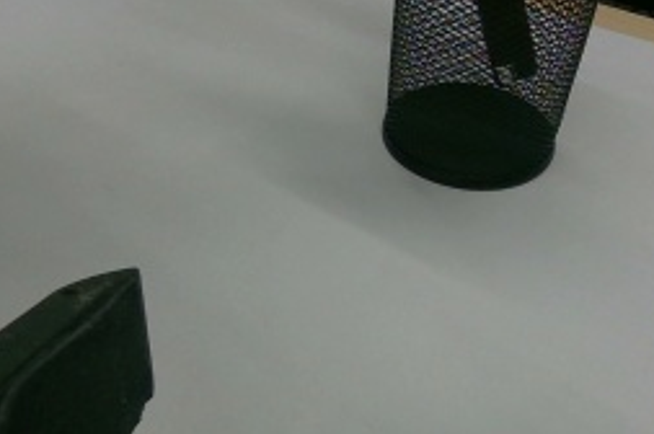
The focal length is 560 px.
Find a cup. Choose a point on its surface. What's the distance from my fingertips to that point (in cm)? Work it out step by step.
Where the fingertips would meet: at (415, 285), depth: about 11.2 cm
Cup: at (492, 71), depth: about 21.1 cm
Forward = object depth - fingertip depth = 21.1 - 11.2 = 9.9 cm
Right of the fingertips: about 3.7 cm
Down from the fingertips: about -7.5 cm
Straight-line distance = sqrt(forward^2 + right^2 + down^2) = sqrt(9.9^2 + 3.7^2 + (-7.5)^2) = 13.0 cm
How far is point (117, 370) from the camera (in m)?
0.074
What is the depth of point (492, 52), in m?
0.206
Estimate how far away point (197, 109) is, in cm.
28.5
